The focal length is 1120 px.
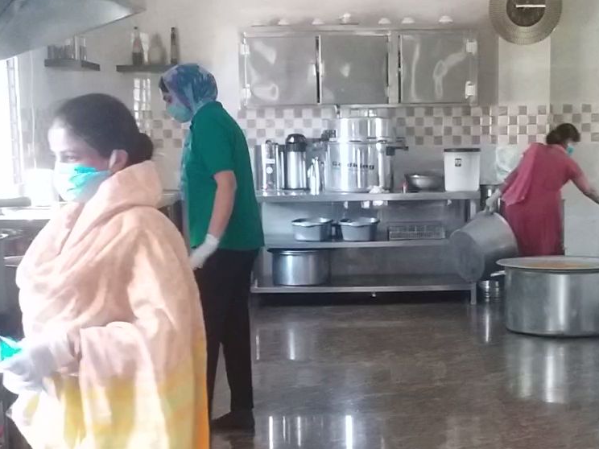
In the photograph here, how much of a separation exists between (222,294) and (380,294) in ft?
13.1

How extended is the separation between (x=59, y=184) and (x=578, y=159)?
751 cm

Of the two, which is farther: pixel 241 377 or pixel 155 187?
pixel 241 377

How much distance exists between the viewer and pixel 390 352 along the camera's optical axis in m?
6.81

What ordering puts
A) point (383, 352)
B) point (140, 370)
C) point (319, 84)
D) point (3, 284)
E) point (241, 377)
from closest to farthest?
point (140, 370), point (3, 284), point (241, 377), point (383, 352), point (319, 84)

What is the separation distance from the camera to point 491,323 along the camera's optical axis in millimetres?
7721

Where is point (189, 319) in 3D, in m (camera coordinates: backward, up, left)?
(-2.55, -0.22, 0.25)

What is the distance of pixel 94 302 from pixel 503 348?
4.78m

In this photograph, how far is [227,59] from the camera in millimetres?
9130

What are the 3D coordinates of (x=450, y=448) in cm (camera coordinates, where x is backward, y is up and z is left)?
(-481, -98, -66)

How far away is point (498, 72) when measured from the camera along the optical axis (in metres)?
9.06

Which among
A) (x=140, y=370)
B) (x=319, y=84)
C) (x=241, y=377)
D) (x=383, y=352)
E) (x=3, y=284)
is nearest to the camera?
(x=140, y=370)

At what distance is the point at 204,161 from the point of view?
4.72 m

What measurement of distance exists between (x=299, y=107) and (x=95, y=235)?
6.67 metres

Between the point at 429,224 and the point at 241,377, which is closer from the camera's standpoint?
the point at 241,377

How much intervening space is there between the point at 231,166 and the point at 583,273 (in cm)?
319

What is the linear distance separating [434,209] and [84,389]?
6.89 metres

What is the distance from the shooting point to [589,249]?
9389 millimetres

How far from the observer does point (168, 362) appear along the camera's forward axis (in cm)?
246

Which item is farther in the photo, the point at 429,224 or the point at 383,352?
the point at 429,224

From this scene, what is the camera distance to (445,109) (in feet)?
29.9

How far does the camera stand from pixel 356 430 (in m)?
5.12

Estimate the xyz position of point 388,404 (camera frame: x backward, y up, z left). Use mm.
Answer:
(-5578, -908, -449)
